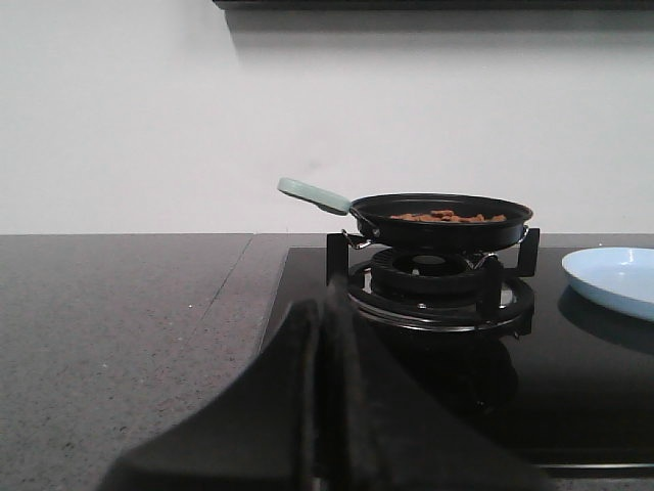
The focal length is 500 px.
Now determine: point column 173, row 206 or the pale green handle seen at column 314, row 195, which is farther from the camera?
point column 173, row 206
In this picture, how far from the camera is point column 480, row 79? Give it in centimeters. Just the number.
70.0
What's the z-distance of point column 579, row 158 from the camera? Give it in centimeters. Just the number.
72.8
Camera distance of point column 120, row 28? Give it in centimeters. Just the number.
68.3
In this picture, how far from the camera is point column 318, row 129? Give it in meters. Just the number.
0.719
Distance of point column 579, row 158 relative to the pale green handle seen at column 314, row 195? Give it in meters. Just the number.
0.505
